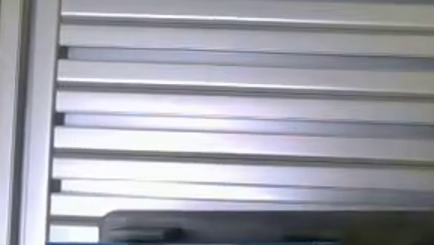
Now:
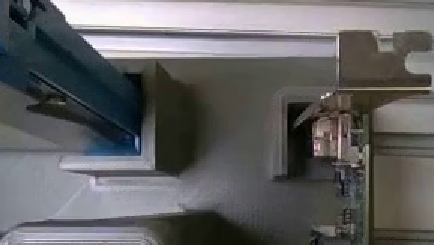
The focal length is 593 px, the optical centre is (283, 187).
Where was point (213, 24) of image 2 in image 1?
[361, 184]
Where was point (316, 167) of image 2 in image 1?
out of view
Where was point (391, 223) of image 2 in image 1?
out of view
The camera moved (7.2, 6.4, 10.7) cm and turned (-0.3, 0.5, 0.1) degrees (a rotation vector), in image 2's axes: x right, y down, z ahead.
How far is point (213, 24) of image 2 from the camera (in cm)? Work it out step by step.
Same point in image 1: (361, 184)
Lens distortion: small
Corrected for the turn = (361, 184) rotated by (0.3, -0.5, -0.1) degrees = (356, 181)
Disparity in y = 181 − 24 = 157 px
Pixels from centre = 181 − 187 = -6 px
Depth = (focal length × move down − pixels from centre × move ahead) ÷ disparity = (593 × 6.4 − (-6) × 10.7) ÷ 157 = (3795.2 − (-64.2)) ÷ 157 = 3859.4 ÷ 157 = 24.6 cm
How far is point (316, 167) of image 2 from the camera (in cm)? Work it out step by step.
Same point in image 1: out of view, so can't triangulate
Depth ≈ 23.1 cm
